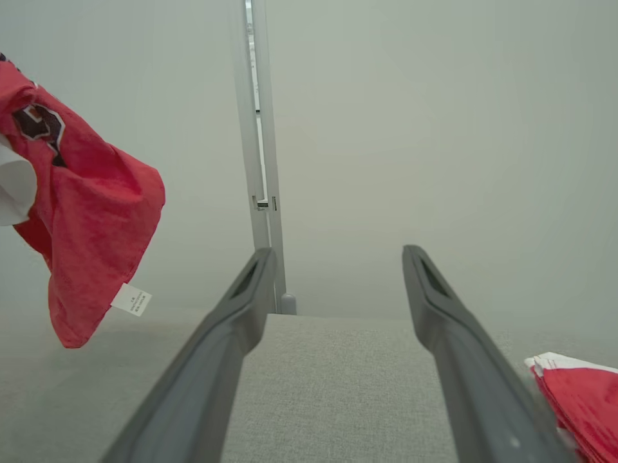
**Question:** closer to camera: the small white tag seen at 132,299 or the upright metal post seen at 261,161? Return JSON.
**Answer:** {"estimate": "small white tag"}

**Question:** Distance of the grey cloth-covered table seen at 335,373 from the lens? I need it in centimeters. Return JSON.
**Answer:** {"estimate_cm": 36.4}

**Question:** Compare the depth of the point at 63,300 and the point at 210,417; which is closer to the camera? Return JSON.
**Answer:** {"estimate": "point at 210,417"}

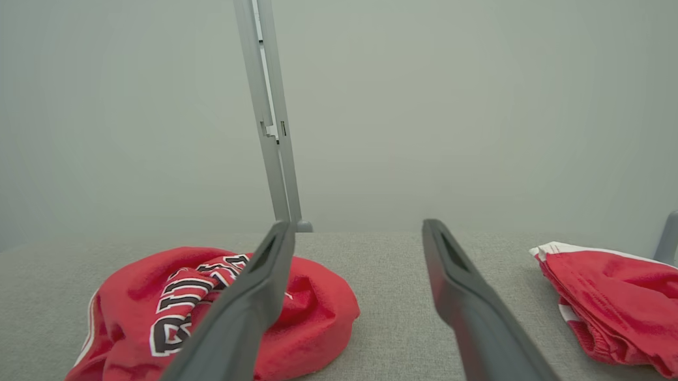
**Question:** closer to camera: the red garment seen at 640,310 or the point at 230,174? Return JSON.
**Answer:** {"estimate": "red garment seen at 640,310"}

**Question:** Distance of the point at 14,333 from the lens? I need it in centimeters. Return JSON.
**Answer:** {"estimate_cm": 33.4}

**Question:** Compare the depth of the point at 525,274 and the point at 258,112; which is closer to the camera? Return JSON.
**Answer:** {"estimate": "point at 525,274"}

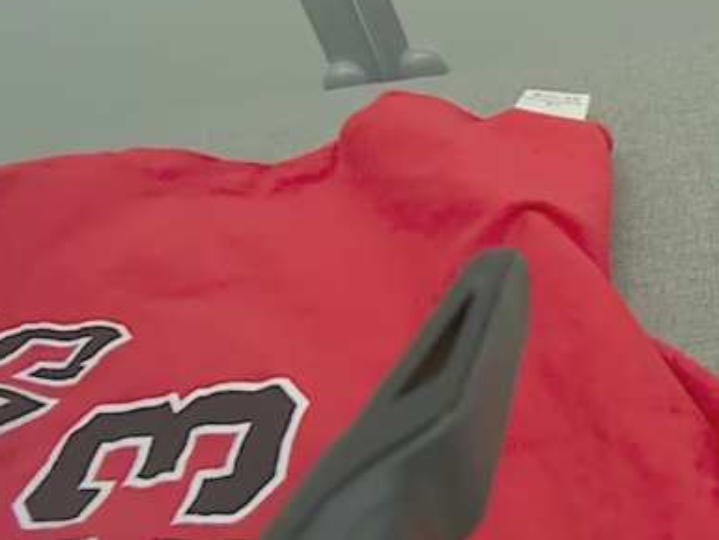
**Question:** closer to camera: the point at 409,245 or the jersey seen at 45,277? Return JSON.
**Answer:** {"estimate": "point at 409,245"}

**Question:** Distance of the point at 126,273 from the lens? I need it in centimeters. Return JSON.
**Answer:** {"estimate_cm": 35.5}

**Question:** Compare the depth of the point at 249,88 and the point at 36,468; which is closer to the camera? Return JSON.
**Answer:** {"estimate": "point at 36,468"}

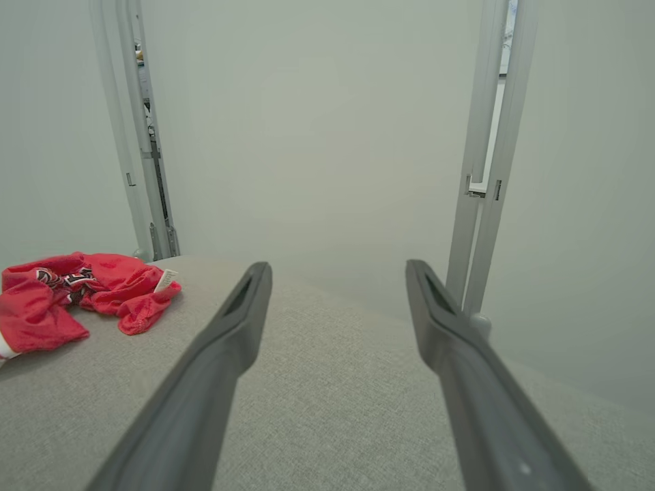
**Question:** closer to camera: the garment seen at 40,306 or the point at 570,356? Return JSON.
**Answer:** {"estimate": "garment seen at 40,306"}

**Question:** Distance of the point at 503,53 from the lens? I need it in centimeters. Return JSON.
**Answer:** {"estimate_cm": 52.3}

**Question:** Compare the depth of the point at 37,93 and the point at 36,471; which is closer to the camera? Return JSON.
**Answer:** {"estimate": "point at 36,471"}

